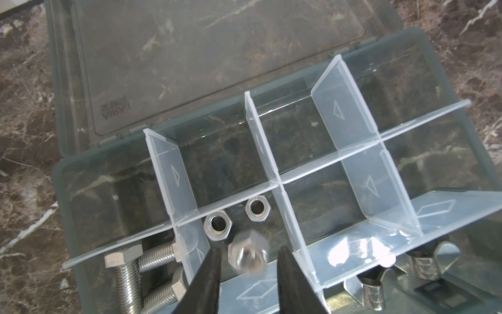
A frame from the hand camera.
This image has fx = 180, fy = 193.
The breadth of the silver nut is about 0.035 m.
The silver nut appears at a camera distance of 0.145 m.
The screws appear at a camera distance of 0.137 m.
